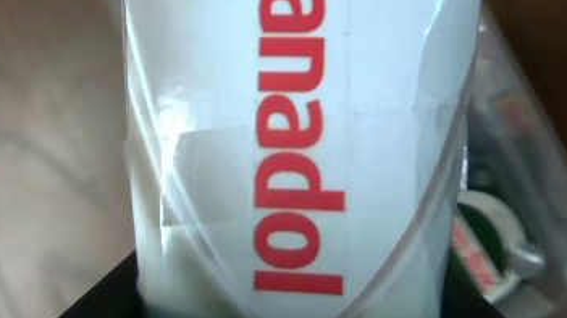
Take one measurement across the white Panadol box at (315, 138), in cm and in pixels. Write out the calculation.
Physical size ≈ 4.5 cm
Opposite edges: (129, 135), (461, 141)
Size in the image = √((461 - 129)² + (141 - 135)²) = 332 px
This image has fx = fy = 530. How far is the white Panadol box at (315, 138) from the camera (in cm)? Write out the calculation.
Depth = focal length · physical size / size in the image = 530 · 4.5 / 332 = 7.2 cm
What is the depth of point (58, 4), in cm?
31.5
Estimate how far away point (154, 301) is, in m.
0.073
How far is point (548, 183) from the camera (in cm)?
30.9
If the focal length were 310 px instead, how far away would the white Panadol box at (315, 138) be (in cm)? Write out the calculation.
Depth = focal length · physical size / size in the image = 310 · 4.5 / 332 = 4.2 cm
